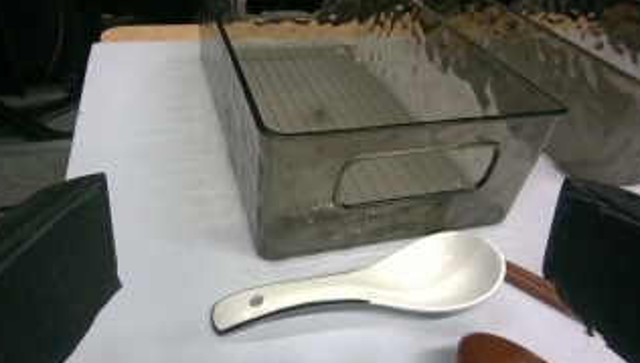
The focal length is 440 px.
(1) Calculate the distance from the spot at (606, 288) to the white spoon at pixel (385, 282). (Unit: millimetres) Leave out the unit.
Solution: 137
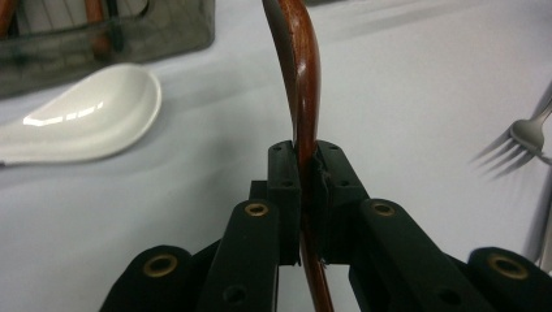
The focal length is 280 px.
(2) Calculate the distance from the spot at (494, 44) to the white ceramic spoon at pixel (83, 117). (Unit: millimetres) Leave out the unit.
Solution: 292
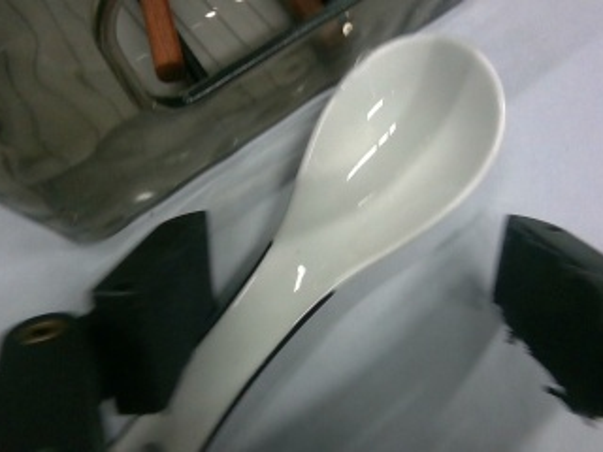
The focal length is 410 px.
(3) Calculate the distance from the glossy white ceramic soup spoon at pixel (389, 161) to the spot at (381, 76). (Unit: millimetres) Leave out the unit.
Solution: 25
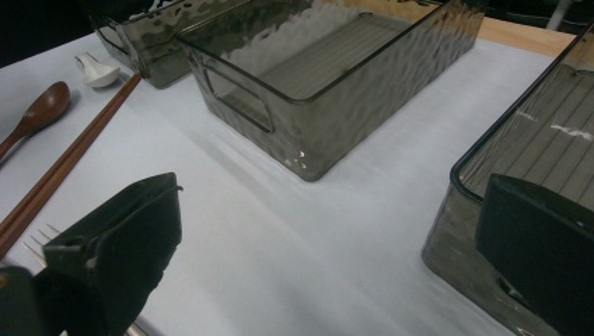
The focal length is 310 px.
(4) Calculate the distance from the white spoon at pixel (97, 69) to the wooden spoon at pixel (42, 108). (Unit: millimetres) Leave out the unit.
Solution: 77
